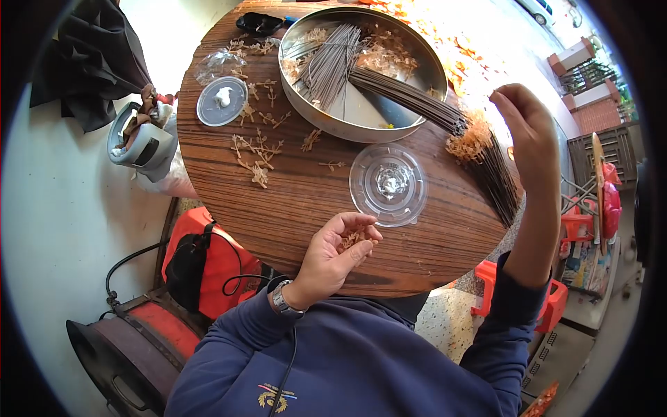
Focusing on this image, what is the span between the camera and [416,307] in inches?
20.26

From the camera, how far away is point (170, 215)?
967 mm

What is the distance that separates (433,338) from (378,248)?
47.14 inches

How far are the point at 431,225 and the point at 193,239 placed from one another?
1.993ft

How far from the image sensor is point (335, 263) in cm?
26.5

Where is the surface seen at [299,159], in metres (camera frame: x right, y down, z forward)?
(-0.043, -0.085, 0.326)

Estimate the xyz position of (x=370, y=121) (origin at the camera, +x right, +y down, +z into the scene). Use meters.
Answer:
(0.074, -0.157, 0.333)

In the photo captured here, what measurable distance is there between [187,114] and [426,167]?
457 mm

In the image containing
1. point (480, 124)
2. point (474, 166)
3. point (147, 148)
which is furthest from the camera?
point (147, 148)

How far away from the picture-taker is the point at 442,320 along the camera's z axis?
1069 millimetres

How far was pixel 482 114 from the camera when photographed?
1.038 ft

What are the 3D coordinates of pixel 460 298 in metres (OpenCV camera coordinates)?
(0.853, 0.541, 1.078)

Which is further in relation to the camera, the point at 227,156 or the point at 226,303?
the point at 226,303

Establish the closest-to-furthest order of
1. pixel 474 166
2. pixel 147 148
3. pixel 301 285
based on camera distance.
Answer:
pixel 301 285
pixel 474 166
pixel 147 148

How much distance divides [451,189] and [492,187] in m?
0.117

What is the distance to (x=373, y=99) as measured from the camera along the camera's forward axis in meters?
0.335

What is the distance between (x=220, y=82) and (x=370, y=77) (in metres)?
0.278

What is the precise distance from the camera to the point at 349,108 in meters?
0.327

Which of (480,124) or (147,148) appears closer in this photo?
(480,124)

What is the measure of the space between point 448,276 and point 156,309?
0.924 m

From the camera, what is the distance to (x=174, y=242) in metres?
0.545

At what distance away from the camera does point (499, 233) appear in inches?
14.40

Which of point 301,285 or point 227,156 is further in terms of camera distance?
point 227,156
